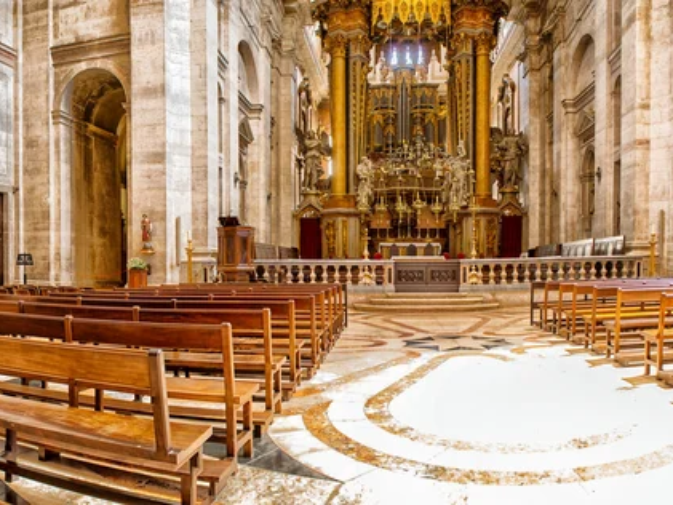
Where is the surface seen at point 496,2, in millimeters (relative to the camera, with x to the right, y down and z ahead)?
(6653, -10537, 22698)

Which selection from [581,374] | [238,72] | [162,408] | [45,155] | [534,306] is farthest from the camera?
[238,72]

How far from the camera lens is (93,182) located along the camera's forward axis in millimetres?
16324

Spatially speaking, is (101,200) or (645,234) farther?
(101,200)

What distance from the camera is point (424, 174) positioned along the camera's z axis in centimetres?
2196

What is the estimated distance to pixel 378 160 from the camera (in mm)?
22842

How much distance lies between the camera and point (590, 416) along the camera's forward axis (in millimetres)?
3639

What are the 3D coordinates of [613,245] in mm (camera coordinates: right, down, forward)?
(7035, -185, 14138)

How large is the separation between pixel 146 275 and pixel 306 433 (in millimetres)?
9753

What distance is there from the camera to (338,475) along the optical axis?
2.60m

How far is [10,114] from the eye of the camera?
46.3 ft

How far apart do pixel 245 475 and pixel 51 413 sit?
990 millimetres

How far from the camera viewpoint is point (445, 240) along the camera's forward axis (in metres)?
21.8

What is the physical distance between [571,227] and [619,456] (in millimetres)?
17216

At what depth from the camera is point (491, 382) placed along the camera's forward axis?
14.9 feet

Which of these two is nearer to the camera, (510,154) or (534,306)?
(534,306)

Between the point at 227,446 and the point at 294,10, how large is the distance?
74.3 feet

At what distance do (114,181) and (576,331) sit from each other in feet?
51.0

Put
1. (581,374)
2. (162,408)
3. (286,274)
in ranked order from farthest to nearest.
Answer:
1. (286,274)
2. (581,374)
3. (162,408)

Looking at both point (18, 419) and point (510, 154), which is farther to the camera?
point (510, 154)

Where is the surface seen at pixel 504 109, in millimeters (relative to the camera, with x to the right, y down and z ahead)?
(8259, -7122, 26866)

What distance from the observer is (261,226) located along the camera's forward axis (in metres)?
18.4

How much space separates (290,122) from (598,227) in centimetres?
1183
